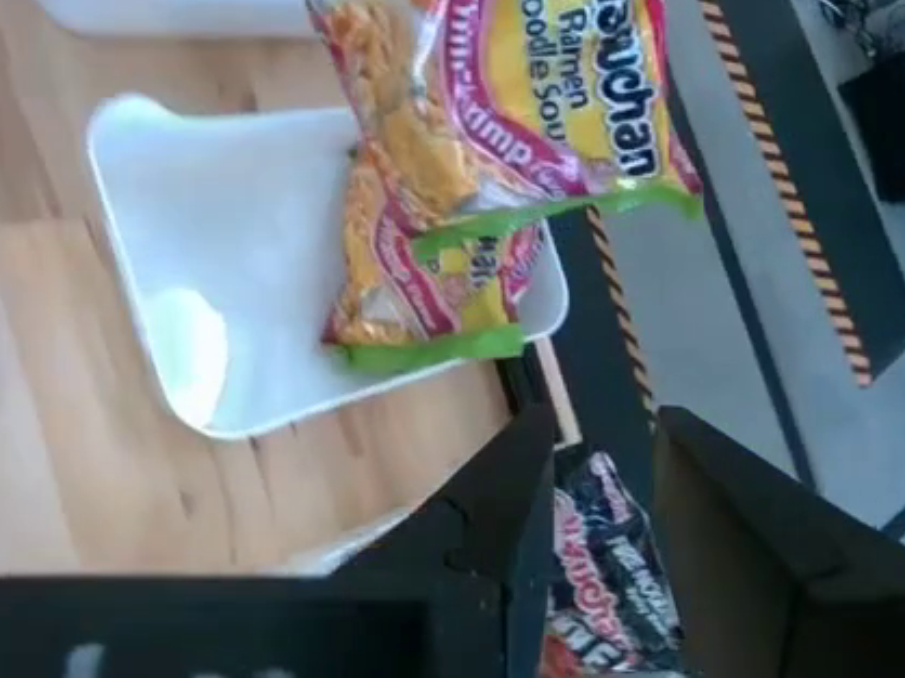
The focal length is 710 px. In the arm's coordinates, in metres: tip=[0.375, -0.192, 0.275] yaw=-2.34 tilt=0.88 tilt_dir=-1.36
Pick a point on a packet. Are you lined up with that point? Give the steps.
Packet: pixel (490, 22)
Spot straight below the gripper: (231, 521)
Gap right in the picture: about 0.007 m
Gap up in the picture: about 0.126 m
Picture right, in the arm's axes = (cos(yaw), sin(yaw)) = (cos(-2.34), sin(-2.34)) = (-0.696, -0.718)
Picture up, in the arm's axes = (-sin(yaw), cos(yaw)) = (0.718, -0.696)
Move = gap right * picture right + gap up * picture up = 0.007 * (-0.696, -0.718) + 0.126 * (0.718, -0.696) = (0.086, -0.093) m
Goal = tip + move = (0.375, -0.192) + (0.086, -0.093) = (0.461, -0.285) m
Length of the move = sqrt(0.086^2 + (-0.093)^2) = 0.127 m
Lined up (within 0.02 m)? 0.127 >= 0.02, so no
